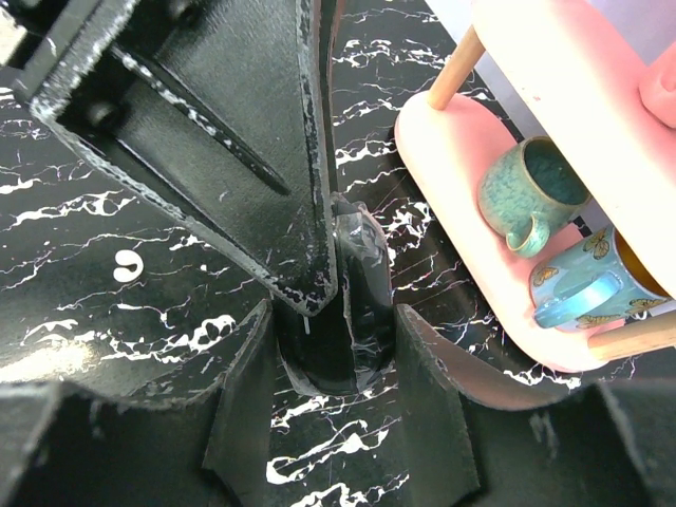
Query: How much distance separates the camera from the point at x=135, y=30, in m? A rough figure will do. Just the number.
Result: 0.08
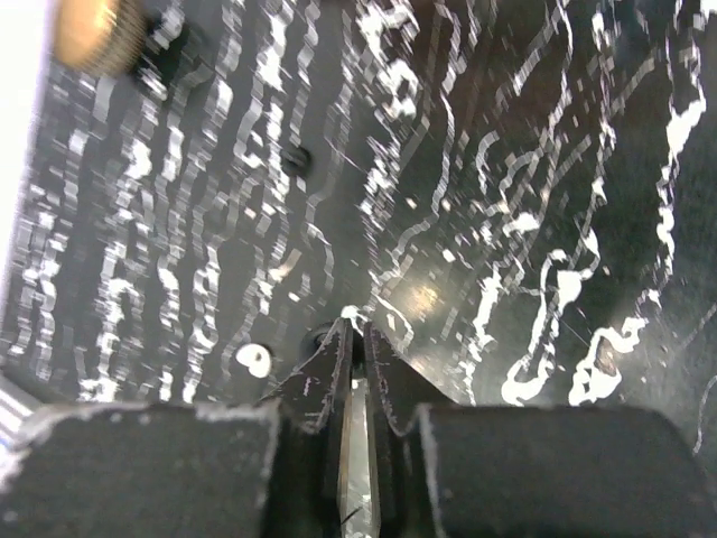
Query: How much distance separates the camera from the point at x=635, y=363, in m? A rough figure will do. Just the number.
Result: 0.26
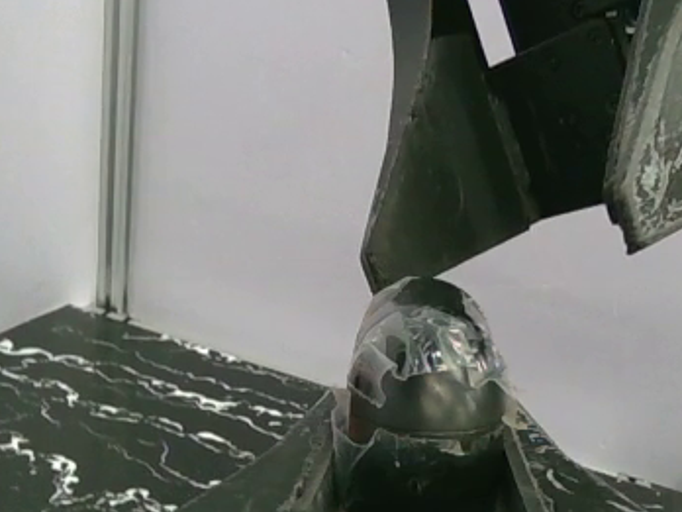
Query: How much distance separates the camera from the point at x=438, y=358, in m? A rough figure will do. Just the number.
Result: 0.11
